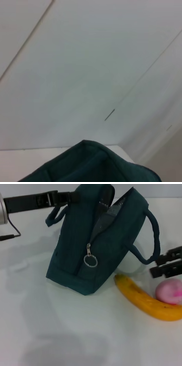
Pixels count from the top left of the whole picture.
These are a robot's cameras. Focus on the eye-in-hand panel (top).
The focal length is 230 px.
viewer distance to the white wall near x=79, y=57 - 39.9 centimetres.
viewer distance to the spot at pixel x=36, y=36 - 31.3 centimetres.
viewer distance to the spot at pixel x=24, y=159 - 46.2 centimetres.
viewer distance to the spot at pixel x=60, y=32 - 33.5 centimetres.
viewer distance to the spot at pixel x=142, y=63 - 56.8 centimetres.
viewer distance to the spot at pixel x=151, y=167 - 167.1 centimetres.
